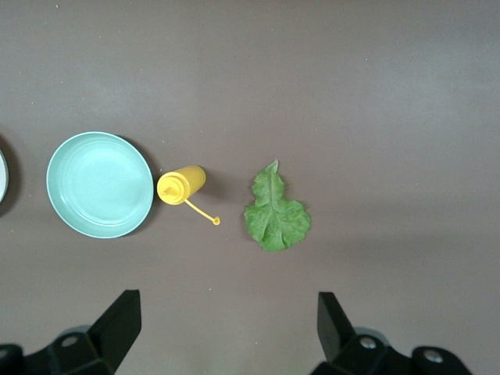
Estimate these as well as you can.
<question>On a mirror-reversed display of this view, which side of the green lettuce leaf would the yellow squeeze bottle at pixel [182, 185] show up on, left or right?
[A] right
[B] left</question>
<answer>A</answer>
<question>In a left-right mirrored copy of the photo, which side of the green lettuce leaf is the yellow squeeze bottle at pixel [182, 185] on, left or right?
[A] right
[B] left</question>
<answer>A</answer>
